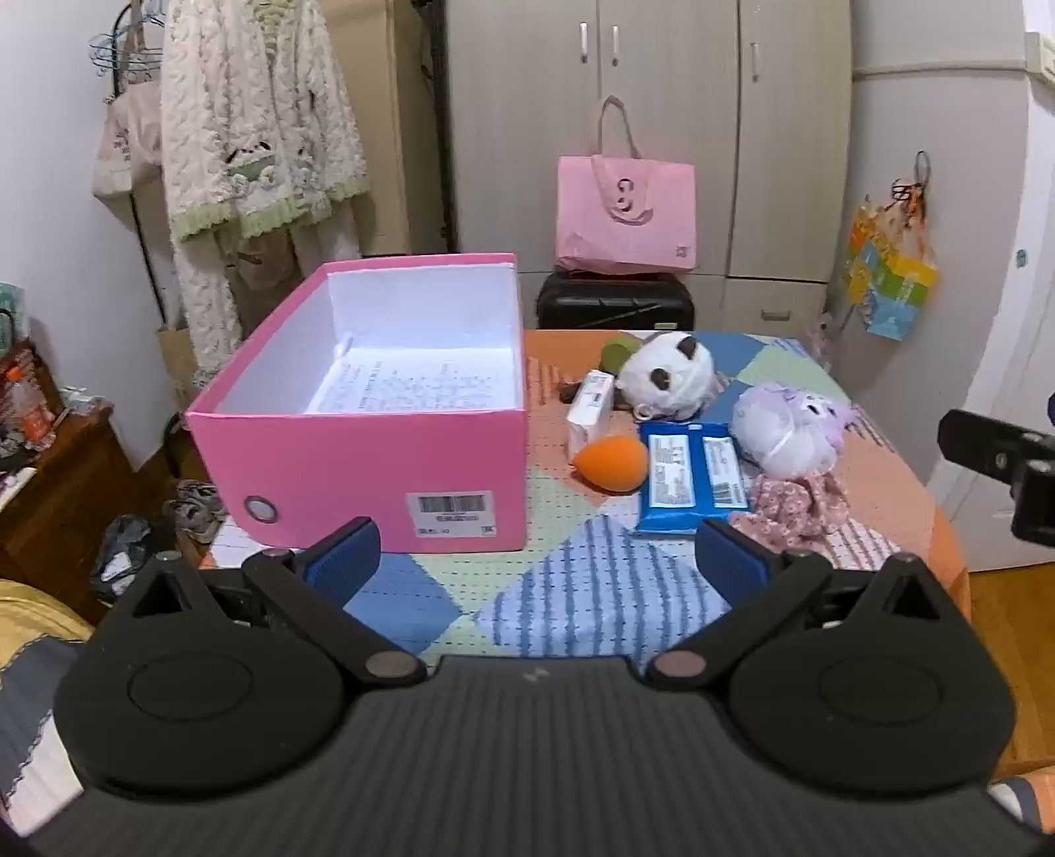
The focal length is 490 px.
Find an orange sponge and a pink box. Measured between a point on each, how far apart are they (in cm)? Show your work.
Orange sponge: pixel (613, 462), depth ≈ 33.8 cm
Pink box: pixel (375, 397), depth ≈ 45.6 cm
Gap in the image plane ≈ 21.2 cm
Depth gap = 45.6 - 33.8 = 11.8 cm
Distance = sqrt(gap in the image plane^2 + depth gap^2) = sqrt(21.2^2 + 11.8^2) = 24.3 cm
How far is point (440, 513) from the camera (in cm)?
28.3
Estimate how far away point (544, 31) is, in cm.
88.8
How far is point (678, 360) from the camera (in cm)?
39.4
